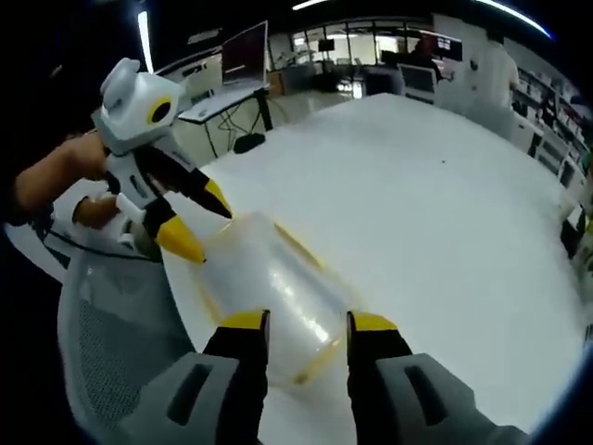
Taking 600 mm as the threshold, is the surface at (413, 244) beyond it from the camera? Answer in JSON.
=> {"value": false}
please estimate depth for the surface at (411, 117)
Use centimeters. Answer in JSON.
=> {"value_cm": 56.4}
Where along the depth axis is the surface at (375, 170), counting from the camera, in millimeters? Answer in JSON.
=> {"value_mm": 364}
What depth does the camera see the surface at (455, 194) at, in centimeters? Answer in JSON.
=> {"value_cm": 29.2}
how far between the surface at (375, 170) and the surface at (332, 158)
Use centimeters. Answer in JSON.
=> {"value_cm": 10.0}
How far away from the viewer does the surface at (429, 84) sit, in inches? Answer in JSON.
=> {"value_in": 51.9}
